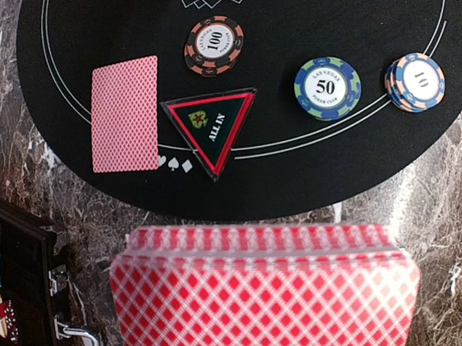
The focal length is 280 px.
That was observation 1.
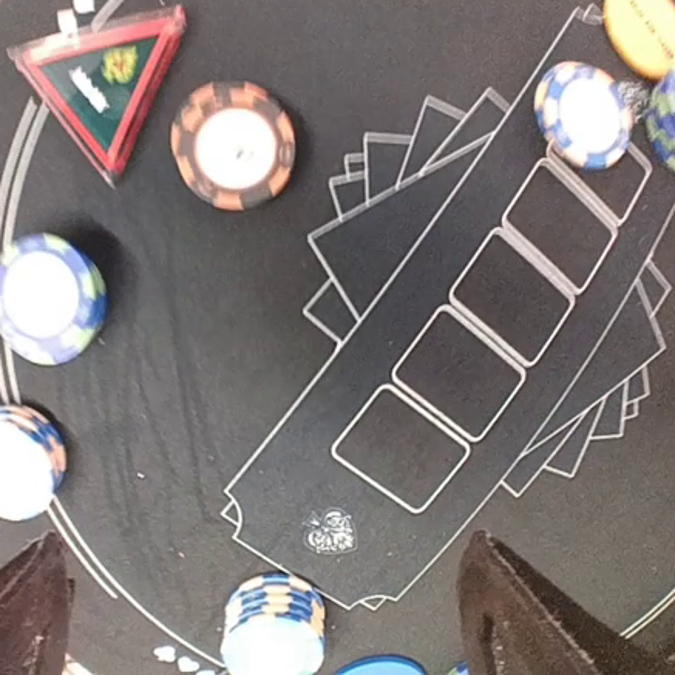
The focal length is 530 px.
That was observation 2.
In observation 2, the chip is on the left.
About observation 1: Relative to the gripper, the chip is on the right.
